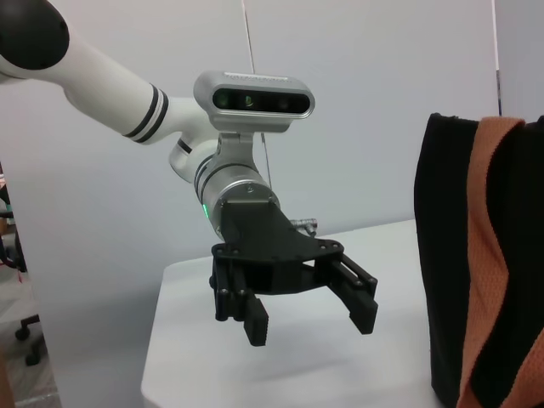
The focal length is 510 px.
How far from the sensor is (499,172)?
24.4 centimetres

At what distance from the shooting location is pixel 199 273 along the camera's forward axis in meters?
0.770

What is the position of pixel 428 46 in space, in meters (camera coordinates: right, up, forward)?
(0.251, 0.264, 0.862)

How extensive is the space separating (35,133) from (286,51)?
0.408 metres

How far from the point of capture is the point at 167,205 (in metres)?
0.842

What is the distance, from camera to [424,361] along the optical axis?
436 mm

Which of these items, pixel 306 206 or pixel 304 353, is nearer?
pixel 304 353

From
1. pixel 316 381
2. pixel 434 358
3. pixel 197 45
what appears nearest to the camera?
pixel 434 358

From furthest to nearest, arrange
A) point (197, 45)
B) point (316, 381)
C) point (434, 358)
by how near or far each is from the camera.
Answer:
point (197, 45), point (316, 381), point (434, 358)

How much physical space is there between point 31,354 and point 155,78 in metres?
1.713

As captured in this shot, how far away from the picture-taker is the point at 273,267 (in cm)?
35.3

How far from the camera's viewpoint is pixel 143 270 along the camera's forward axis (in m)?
0.853

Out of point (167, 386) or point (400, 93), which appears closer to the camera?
point (167, 386)

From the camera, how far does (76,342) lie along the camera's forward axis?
33.78 inches

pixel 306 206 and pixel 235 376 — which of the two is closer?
pixel 235 376

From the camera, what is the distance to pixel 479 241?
0.800ft

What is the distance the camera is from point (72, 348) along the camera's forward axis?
85.8 cm

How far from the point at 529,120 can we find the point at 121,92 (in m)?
0.661

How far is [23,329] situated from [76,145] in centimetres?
180.3

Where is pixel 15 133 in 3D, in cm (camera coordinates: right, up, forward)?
(-39.8, 11.0, 79.0)

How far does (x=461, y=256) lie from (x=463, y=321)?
33mm

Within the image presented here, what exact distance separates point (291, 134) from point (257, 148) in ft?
0.200

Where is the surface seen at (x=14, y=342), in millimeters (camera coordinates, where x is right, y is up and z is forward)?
(-1127, -592, 2229)
